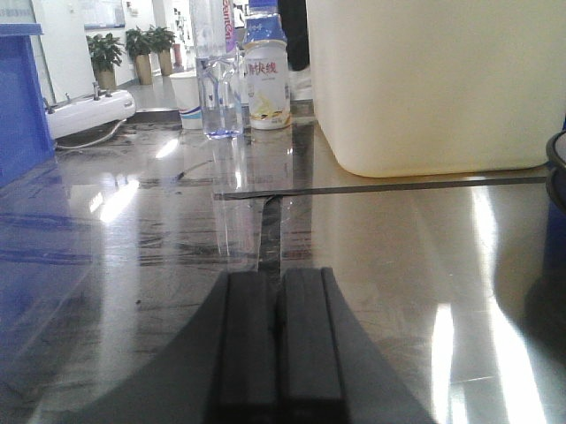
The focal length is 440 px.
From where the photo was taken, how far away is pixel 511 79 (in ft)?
1.276

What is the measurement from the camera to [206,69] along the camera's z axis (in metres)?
0.604

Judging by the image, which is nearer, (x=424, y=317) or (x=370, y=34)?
(x=424, y=317)

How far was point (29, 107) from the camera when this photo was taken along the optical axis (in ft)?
1.773

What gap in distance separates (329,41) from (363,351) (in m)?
0.384

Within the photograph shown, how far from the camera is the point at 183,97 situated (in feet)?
2.289

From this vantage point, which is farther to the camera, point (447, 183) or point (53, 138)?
point (53, 138)

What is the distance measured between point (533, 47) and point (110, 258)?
1.284 feet

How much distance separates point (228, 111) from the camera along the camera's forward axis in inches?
24.94

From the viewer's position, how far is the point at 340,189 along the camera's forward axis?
426 mm

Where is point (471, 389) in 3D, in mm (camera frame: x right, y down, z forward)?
(89, 88, 196)

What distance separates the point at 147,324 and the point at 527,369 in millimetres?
198

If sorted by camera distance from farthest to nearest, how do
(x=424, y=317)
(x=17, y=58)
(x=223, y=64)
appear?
(x=223, y=64), (x=17, y=58), (x=424, y=317)

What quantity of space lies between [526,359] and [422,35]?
10.49 inches

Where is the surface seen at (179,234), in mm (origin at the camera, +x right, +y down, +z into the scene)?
(-77, 34, 359)

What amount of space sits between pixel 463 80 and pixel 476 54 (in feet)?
0.077

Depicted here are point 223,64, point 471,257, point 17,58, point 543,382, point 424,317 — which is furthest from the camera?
point 223,64

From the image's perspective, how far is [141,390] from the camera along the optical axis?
0.222 feet

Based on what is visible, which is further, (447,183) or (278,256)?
(447,183)

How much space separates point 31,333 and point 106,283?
0.056 metres

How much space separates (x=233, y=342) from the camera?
0.278 feet

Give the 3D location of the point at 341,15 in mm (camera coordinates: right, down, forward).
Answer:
(61, -158, 389)

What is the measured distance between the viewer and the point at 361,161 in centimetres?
43.6
